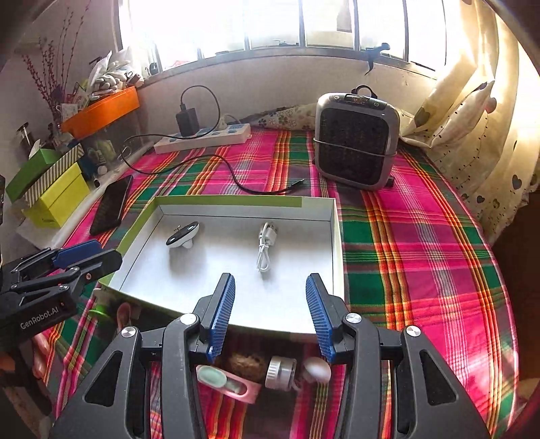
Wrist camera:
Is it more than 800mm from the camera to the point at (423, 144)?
No
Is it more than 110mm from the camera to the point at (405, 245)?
Yes
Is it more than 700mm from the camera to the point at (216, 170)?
No
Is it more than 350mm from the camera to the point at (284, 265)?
No
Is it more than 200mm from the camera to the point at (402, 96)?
Yes
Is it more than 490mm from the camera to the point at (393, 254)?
No
